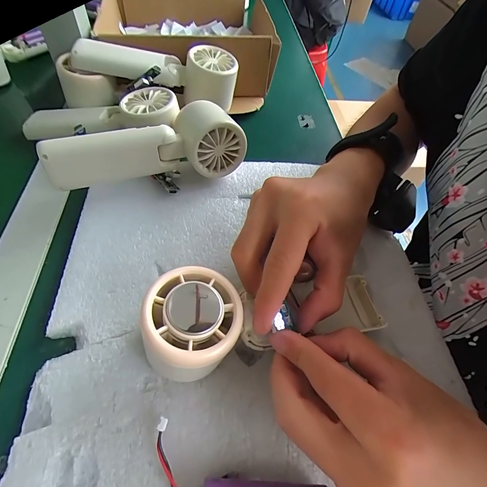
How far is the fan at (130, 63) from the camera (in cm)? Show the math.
Edge pixels: (71, 48), (236, 81)
Physical size ~ 18.7 cm
Size in pixels = sqrt((236 - 71)**2 + (81 - 48)**2) = 168 px
Focal length ~ 300 px
Distance = focal length * physical size / size in pixels = 300 * 18.7 / 168 = 33.4 cm
